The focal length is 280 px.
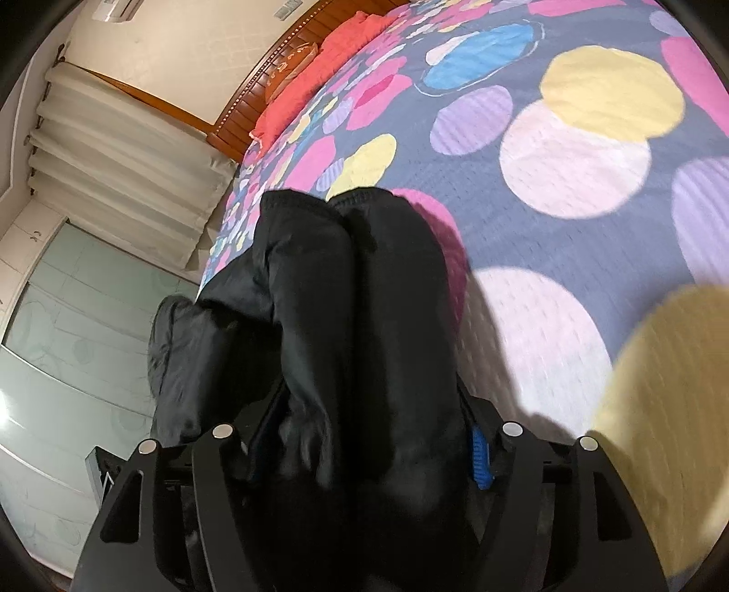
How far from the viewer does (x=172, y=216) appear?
65.49 inches

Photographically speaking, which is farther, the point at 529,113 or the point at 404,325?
the point at 529,113

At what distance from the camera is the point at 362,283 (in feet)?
0.366

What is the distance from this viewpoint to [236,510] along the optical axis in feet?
0.148

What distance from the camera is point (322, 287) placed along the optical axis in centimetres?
10.3

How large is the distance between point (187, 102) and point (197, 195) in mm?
719

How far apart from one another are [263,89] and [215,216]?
3.546 ft

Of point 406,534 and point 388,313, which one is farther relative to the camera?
point 388,313

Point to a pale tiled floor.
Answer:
(59,364)

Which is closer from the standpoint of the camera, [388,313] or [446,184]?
[388,313]

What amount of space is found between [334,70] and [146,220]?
1.865m

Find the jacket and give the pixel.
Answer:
[182, 354]

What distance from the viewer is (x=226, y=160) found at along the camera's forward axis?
1527 mm

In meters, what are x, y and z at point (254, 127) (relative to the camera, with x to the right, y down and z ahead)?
(-0.716, -1.112, 1.375)

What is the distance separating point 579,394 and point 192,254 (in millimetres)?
2716

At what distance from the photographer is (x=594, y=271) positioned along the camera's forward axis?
84 mm

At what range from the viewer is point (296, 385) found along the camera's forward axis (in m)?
0.088

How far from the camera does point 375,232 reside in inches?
4.98

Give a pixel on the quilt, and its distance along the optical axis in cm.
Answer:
(568, 182), 9.8 cm

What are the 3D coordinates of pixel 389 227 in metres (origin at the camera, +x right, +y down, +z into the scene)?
(0.010, -0.037, 0.128)
